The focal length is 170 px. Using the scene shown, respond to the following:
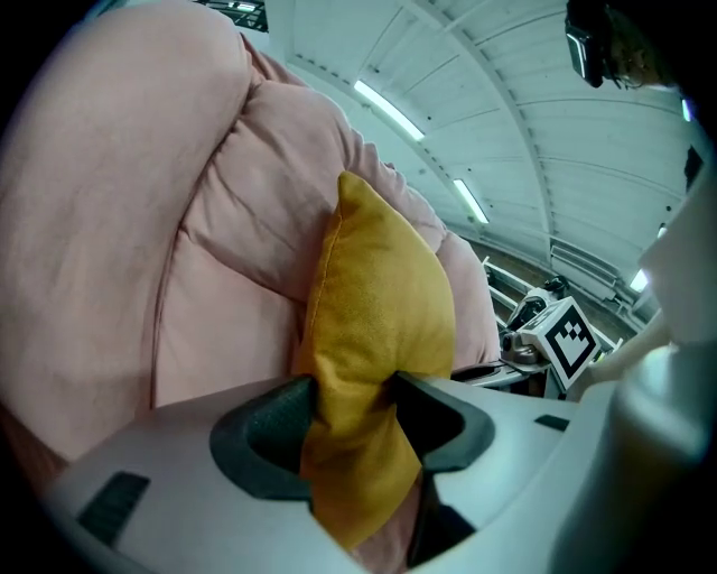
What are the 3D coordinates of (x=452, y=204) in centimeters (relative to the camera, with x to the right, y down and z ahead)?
(261.5, -229.8, 399.4)

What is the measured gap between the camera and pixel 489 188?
8.133 feet

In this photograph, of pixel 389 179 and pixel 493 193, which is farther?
pixel 493 193

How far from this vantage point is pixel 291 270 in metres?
0.145

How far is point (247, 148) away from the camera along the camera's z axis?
0.098 metres

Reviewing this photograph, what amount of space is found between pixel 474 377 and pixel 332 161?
271mm

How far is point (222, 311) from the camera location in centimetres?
10.9

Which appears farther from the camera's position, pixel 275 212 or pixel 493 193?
pixel 493 193

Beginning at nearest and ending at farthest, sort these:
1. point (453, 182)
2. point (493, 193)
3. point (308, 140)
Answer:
point (308, 140)
point (493, 193)
point (453, 182)

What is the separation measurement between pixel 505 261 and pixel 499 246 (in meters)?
0.517

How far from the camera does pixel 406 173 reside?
4062 mm

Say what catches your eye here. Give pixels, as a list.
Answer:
- cushion (381, 303)

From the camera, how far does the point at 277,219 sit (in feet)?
0.405

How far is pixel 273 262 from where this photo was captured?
0.441ft

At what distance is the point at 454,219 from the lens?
15.234 ft

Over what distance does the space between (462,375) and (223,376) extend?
23.5 cm

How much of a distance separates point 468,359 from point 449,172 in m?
4.098

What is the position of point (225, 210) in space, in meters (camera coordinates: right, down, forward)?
(-0.098, -0.059, 0.102)
